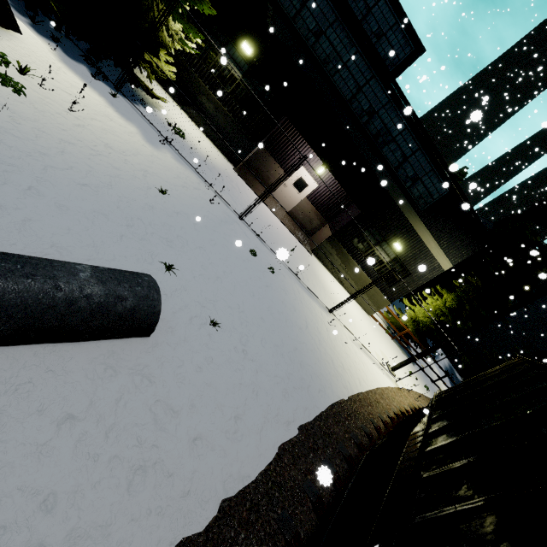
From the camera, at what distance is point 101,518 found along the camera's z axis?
97.1 inches

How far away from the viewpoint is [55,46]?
7.12 m

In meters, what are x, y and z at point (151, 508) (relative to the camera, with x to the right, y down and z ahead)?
(-1.24, 2.40, 2.79)

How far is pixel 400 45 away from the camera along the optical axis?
45.0 feet

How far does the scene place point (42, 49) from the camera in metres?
6.34

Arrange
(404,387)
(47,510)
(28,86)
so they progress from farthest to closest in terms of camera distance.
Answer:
1. (404,387)
2. (28,86)
3. (47,510)

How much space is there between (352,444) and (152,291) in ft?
18.6

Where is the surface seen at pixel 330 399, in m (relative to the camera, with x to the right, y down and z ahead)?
(1.47, 3.26, 7.07)

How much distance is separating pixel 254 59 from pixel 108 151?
913cm

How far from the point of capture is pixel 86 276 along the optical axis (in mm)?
3236

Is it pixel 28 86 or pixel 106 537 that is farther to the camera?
pixel 28 86

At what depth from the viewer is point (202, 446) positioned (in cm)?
362

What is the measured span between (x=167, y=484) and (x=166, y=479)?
0.05 metres

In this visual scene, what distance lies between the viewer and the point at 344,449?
588cm

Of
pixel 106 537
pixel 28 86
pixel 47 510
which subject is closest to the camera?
pixel 47 510

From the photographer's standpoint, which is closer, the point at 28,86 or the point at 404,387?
the point at 28,86

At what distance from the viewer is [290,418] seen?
211 inches

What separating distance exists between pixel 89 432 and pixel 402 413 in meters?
10.7

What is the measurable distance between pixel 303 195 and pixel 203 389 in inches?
552

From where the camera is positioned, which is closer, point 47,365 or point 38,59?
point 47,365

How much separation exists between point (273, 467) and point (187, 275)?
3.71 meters

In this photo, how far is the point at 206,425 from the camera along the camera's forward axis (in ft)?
12.6

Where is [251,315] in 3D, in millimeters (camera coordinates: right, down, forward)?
(-522, 1014, 6555)
